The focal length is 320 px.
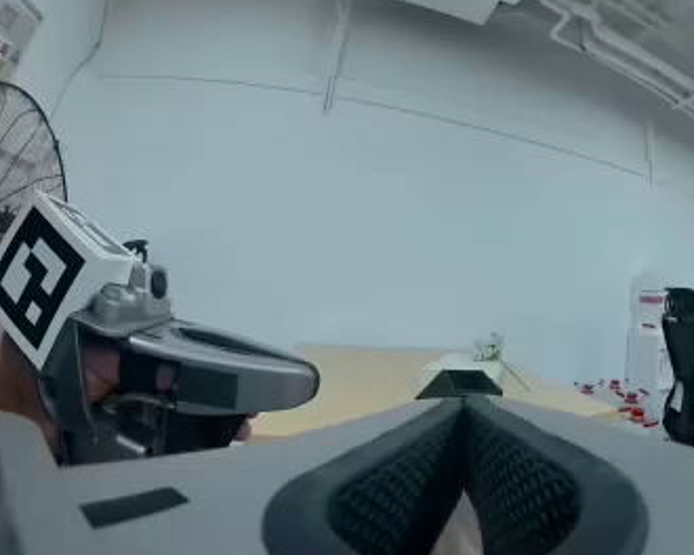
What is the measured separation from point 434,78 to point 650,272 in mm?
2105

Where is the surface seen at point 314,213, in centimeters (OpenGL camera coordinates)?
(-17.5, 32.7, -169.7)

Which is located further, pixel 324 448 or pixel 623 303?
pixel 623 303

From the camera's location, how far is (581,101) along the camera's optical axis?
5.402 ft

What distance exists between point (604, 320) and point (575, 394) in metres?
1.23

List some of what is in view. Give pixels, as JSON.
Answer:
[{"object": "box", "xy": [459, 383]}]

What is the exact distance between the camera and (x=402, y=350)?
1627 mm

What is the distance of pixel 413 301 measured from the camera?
1.67 meters

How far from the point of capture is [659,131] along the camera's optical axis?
1604 millimetres

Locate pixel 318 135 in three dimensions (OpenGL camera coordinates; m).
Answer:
(-0.187, 0.760, -1.702)

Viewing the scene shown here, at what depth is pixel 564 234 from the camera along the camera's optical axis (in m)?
1.65

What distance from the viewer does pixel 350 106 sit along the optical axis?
169.9cm

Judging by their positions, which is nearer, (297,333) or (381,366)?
(381,366)

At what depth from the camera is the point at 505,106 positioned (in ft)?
5.48

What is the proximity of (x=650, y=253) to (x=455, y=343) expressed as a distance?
1686 millimetres

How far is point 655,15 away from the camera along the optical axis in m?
1.00

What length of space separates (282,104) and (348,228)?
0.80m
